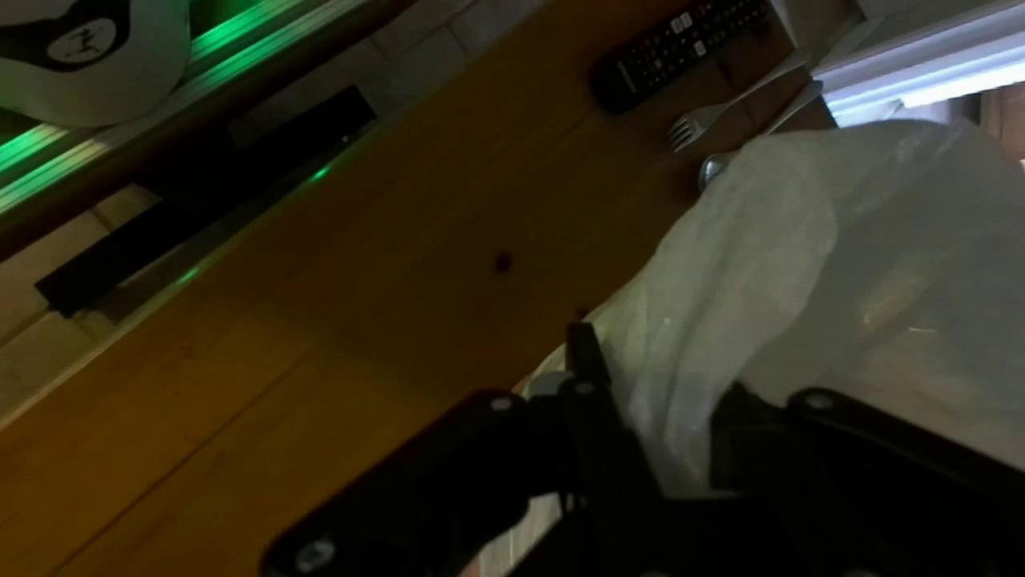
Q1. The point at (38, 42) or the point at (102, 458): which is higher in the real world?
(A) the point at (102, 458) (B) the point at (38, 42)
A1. (B) the point at (38, 42)

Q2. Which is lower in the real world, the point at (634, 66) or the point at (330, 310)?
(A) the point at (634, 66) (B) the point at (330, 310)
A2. (B) the point at (330, 310)

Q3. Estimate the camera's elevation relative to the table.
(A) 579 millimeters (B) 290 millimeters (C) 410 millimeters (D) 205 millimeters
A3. (C) 410 millimeters

